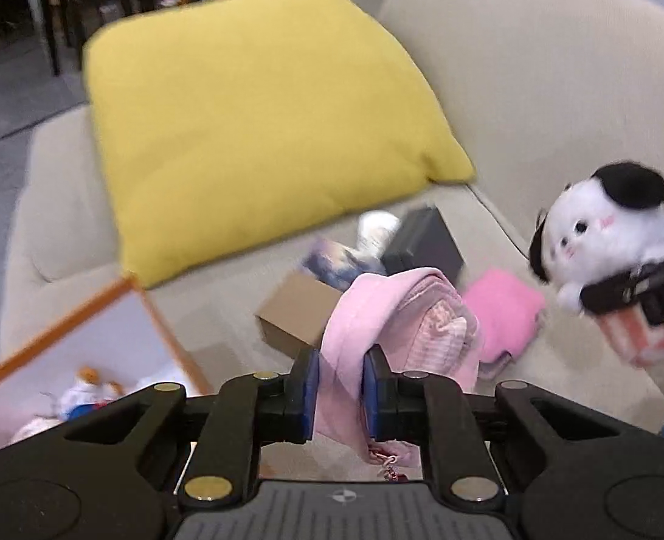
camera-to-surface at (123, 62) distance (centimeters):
47.0
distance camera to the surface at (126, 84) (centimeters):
45.7
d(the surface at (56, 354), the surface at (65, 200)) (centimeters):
32.0
